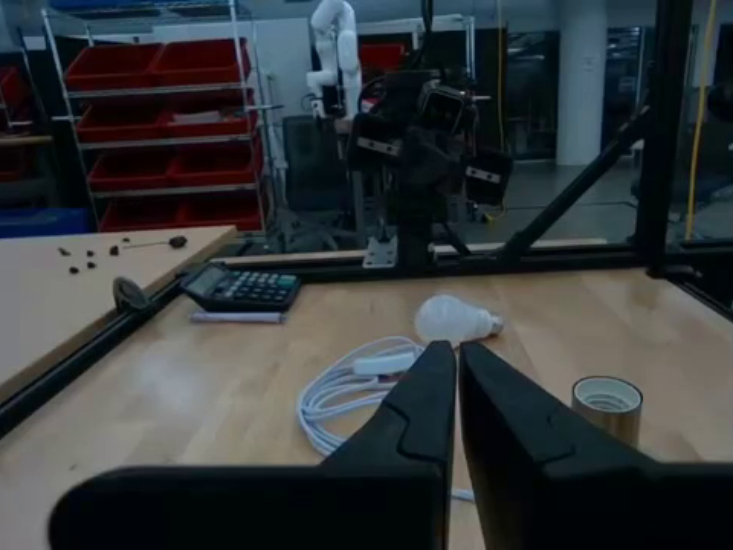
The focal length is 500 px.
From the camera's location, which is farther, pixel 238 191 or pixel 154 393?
pixel 238 191

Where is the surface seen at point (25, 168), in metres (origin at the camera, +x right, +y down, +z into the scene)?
(-2.213, -0.691, 3.433)

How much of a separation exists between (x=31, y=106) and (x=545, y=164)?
4.110 meters

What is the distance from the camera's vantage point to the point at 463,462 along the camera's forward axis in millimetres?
365

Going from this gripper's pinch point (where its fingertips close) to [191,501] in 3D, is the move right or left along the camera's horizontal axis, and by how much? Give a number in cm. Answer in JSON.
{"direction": "left", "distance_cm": 3.4}

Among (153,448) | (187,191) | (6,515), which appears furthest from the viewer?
(187,191)

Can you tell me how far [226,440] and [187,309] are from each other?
1.132ft

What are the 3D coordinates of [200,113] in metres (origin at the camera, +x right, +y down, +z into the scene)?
(-1.023, -1.005, 3.196)

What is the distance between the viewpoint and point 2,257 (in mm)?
1071

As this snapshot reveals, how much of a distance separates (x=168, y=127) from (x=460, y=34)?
217.6 centimetres

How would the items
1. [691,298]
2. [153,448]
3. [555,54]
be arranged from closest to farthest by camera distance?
[153,448], [691,298], [555,54]

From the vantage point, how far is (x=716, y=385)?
0.419m

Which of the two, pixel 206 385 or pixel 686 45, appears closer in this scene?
pixel 206 385

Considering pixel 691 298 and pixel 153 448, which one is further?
pixel 691 298

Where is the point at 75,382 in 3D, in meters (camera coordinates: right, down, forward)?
(-0.301, 0.112, 0.541)

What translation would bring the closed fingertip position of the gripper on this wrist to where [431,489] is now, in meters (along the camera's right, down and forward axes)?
(-0.016, -0.004, -0.070)

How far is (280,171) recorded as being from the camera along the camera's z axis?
361.0 centimetres

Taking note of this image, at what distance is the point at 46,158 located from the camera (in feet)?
11.139

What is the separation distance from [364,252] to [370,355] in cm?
35.7

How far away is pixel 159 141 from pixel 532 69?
3065 millimetres

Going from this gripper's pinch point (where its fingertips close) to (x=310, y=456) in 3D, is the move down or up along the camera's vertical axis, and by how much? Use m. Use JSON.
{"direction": "down", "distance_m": 0.121}

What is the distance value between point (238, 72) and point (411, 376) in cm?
339.5

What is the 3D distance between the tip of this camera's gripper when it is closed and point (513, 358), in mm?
424

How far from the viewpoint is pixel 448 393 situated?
0.079 meters

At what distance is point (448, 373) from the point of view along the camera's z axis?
0.087m

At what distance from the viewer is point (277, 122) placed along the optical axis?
3.574 m

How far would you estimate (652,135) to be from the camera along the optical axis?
2.185 feet
